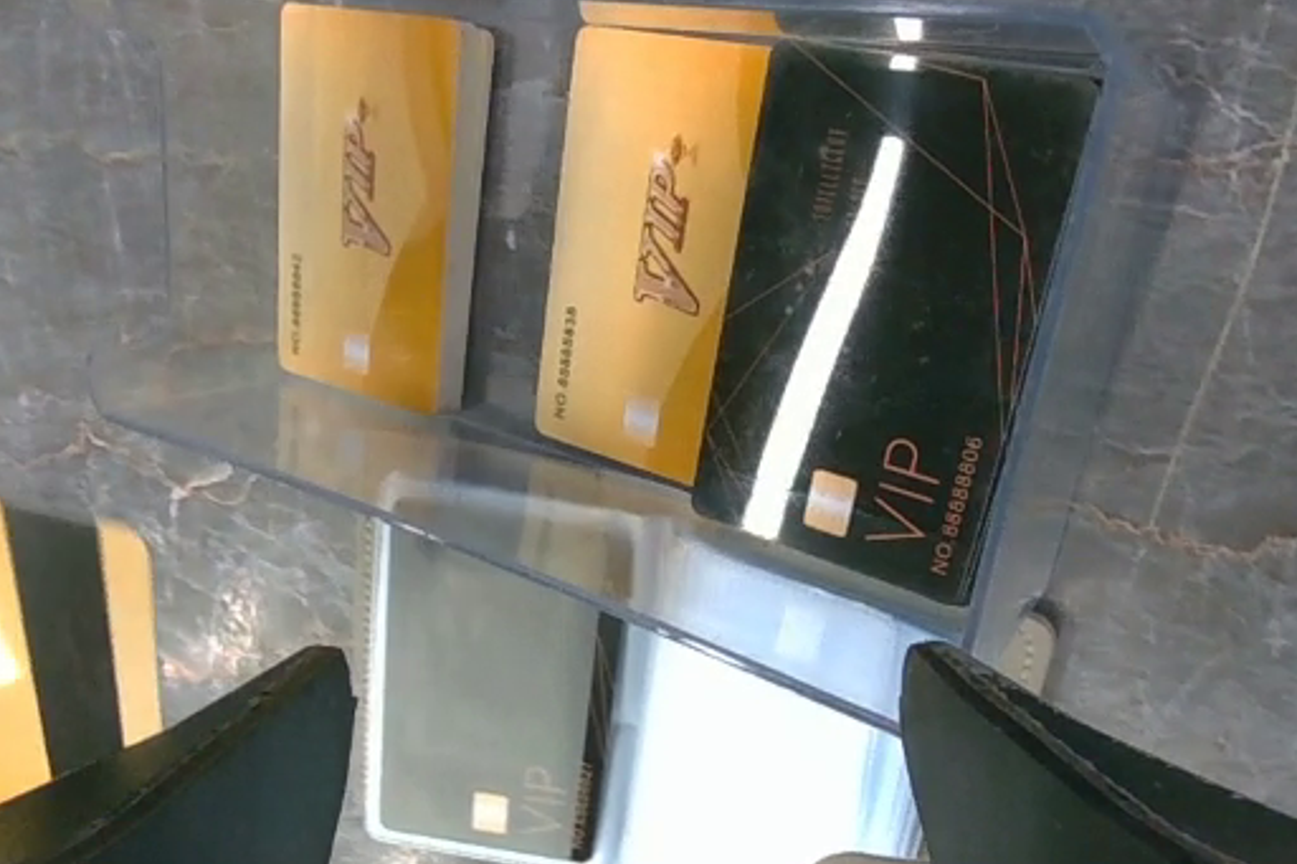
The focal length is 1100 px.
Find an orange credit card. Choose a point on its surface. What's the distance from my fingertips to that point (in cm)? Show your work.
Where the fingertips would meet: at (629, 667), depth ≈ 14.9 cm
Orange credit card: at (662, 87), depth ≈ 21.2 cm
Ahead = object depth - fingertip depth = 21.2 - 14.9 = 6.3 cm
Right of the fingertips ≈ 0.6 cm
Down from the fingertips ≈ -10.5 cm
Straight-line distance = √(ahead² + right² + down²) = √(6.3² + 0.6² + (-10.5)²) = 12.3 cm
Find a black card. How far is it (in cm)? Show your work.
Pixel: (915, 150)
Edge pixels: (814, 554), (938, 60)
Apparent size = √((938 - 814)² + (554 - 60)²) = 509 px
Actual size ≈ 8.8 cm
Depth = focal length × actual size / apparent size = 1100 × 8.8 / 509 = 19.0 cm
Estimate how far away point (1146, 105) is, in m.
0.174
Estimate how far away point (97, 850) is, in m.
0.080
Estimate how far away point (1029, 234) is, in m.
0.175
